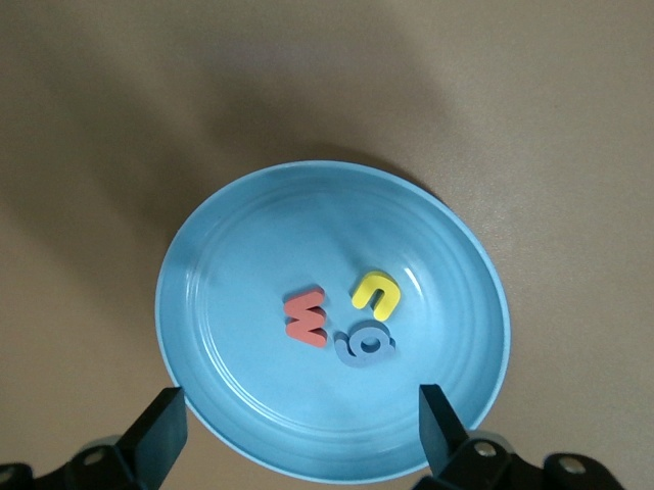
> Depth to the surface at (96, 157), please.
0.232m.
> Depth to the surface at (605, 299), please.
0.215m.
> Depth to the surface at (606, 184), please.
0.199m.
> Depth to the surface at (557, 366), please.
0.229m.
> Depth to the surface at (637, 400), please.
0.228m.
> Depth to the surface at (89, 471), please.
0.097m.
